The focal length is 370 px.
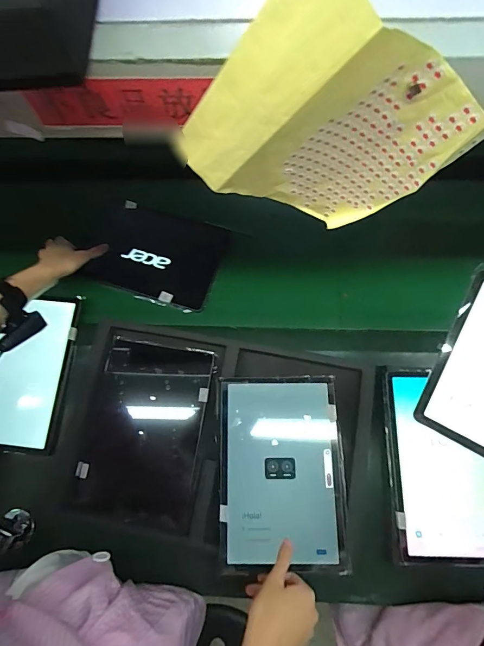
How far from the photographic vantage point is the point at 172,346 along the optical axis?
0.61m

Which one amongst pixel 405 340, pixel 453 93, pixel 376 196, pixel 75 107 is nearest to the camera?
pixel 453 93

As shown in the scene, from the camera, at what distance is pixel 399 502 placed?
0.51 metres

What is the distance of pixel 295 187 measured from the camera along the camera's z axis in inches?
10.16

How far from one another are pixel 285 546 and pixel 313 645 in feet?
3.12

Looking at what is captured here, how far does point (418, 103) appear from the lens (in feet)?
0.65

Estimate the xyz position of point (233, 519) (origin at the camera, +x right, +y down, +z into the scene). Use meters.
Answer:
(-0.012, 0.269, 0.506)

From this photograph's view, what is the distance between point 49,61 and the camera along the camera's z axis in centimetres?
16.3

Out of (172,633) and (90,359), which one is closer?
(172,633)

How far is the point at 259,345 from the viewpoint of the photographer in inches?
23.11

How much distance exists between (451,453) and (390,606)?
0.23m

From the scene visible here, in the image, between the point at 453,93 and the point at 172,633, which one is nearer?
the point at 453,93

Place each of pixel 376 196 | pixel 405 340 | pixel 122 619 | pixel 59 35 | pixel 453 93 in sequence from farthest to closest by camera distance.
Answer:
pixel 405 340
pixel 122 619
pixel 376 196
pixel 453 93
pixel 59 35

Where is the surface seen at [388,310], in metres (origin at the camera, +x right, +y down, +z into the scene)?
(0.257, -0.021, 0.649)

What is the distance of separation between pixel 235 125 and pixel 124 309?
0.52m

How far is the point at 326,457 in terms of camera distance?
0.52m

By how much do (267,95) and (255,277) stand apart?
0.49 metres

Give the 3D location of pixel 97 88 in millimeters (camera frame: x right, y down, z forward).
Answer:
(-78, -126, 199)

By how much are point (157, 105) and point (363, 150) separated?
0.12 meters

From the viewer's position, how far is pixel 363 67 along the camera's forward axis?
0.530 ft

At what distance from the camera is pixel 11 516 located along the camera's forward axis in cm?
56.4

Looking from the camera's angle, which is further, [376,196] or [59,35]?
[376,196]
